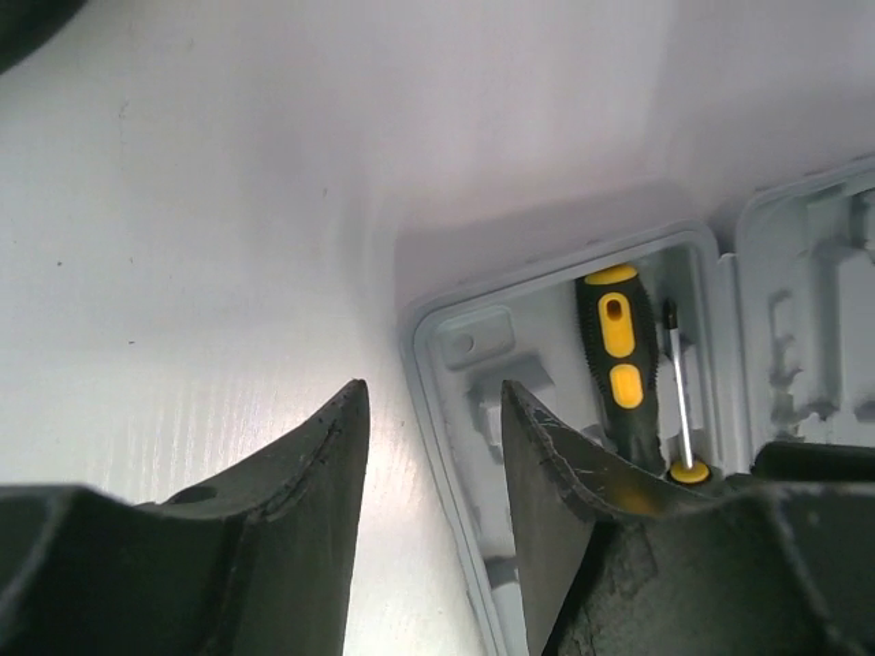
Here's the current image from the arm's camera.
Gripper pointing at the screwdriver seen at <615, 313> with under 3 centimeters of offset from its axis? no
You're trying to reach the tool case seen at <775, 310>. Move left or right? right
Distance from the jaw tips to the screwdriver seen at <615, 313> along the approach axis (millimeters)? 41 millimeters
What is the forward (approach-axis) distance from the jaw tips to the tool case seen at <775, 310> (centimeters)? 6.8 centimeters
